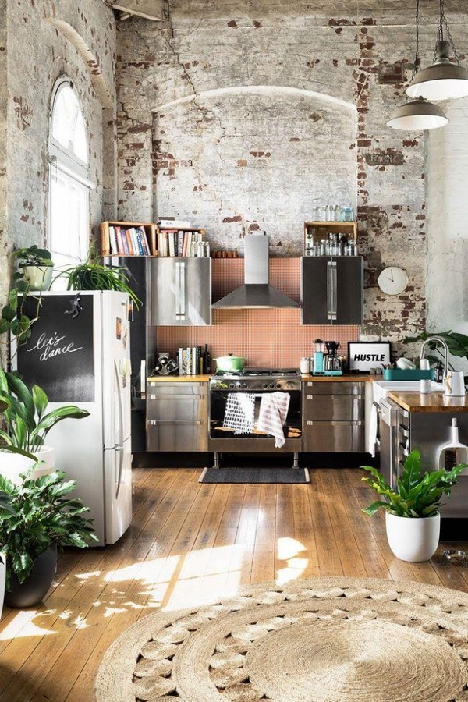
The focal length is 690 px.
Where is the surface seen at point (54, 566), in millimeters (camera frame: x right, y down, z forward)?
(-1014, 1217, 3871)

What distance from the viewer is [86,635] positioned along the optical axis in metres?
3.41

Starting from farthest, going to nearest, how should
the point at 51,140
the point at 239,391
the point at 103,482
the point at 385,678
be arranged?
the point at 239,391, the point at 51,140, the point at 103,482, the point at 385,678

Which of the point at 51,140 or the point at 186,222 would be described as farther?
the point at 186,222

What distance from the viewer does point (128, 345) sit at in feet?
17.2

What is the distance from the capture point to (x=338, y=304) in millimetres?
7520

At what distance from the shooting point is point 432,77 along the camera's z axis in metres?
4.57

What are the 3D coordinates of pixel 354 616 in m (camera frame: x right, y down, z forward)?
(0.63, 1.40, 3.61)

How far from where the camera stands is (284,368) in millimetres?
8000

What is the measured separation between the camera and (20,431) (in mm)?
4184

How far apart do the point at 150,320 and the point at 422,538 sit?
4.13 m

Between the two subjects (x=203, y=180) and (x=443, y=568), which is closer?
(x=443, y=568)

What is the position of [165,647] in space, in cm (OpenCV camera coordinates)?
(-33, 141, 327)

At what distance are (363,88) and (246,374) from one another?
3.51m

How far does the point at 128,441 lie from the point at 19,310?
48.7 inches

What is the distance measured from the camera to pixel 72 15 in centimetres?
610

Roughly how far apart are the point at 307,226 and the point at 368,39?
87.8 inches

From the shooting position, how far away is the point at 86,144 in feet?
23.3

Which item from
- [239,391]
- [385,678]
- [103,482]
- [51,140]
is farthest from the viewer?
[239,391]

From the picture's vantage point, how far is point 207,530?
5168 millimetres

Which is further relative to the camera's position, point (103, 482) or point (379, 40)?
point (379, 40)

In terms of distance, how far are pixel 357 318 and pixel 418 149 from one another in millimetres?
2085

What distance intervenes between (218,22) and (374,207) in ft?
9.09
